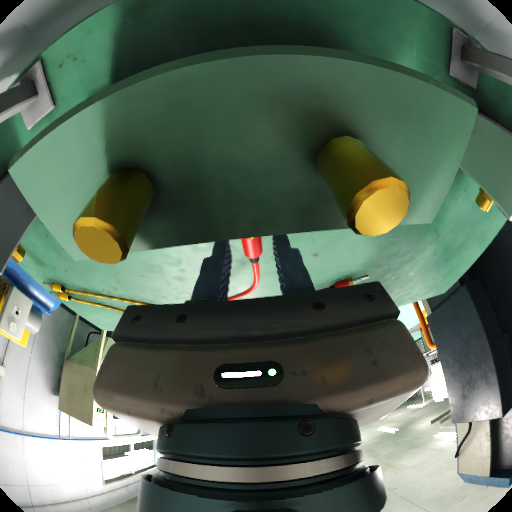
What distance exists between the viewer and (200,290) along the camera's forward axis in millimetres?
104

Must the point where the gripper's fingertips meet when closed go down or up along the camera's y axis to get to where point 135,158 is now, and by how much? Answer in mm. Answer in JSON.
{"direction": "up", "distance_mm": 21}

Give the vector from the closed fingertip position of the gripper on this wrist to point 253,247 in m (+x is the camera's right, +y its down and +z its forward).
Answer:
(0.002, 0.003, -0.014)

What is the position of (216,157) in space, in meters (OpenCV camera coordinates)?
(-0.012, -0.029, 0.056)

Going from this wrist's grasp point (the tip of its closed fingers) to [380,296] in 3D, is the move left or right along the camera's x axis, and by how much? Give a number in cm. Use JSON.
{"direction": "right", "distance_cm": 5.1}

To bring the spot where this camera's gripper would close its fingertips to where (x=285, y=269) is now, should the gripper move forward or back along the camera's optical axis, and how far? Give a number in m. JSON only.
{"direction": "back", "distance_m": 0.050}

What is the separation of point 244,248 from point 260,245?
1.2 cm

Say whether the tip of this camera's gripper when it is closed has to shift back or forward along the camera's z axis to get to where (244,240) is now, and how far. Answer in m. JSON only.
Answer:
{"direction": "back", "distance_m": 0.018}

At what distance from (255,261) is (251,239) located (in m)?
0.03

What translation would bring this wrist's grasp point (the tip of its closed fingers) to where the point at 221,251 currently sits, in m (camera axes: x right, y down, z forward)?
(-0.020, 0.006, -0.025)

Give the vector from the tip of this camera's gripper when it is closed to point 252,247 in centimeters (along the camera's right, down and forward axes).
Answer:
(0.1, 0.3, -1.4)

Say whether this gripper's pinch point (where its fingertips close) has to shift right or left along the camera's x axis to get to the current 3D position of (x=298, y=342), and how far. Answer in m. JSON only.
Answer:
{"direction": "right", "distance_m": 0.016}

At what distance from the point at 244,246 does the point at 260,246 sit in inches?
0.47

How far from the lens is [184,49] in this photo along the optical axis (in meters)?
0.09

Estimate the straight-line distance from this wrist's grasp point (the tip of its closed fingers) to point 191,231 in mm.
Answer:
88

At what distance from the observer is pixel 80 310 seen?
1.294ft

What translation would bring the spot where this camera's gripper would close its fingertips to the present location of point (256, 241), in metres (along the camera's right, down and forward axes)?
(0.004, -0.001, -0.017)

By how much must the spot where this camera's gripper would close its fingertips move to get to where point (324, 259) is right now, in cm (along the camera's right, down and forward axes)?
(9.9, 1.4, 11.7)

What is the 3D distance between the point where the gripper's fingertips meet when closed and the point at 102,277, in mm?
285

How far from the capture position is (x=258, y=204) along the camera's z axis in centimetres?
7.1
